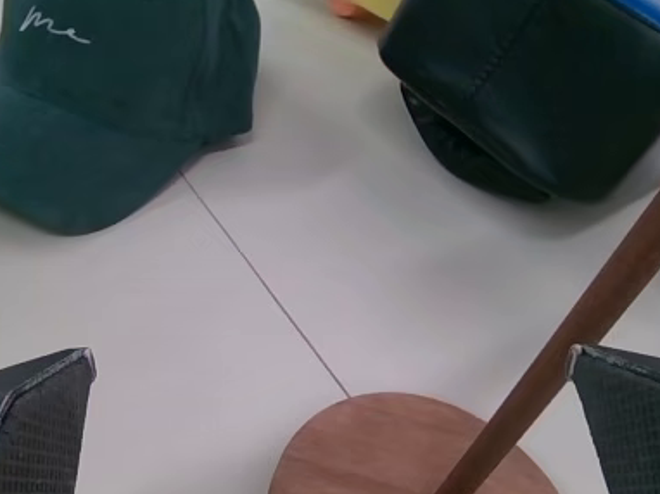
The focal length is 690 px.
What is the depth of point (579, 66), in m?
0.40
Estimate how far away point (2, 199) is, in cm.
37.7
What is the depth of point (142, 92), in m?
0.41
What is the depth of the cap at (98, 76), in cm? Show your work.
Actual span: about 14.4 cm
Edges: (4, 17), (206, 144)
Apparent span = sqrt((206 - 4)^2 + (144 - 17)^2) = 239 px
Distance from the camera = focal length * actual span / apparent span = 690 * 14.4 / 239 = 41.6 cm
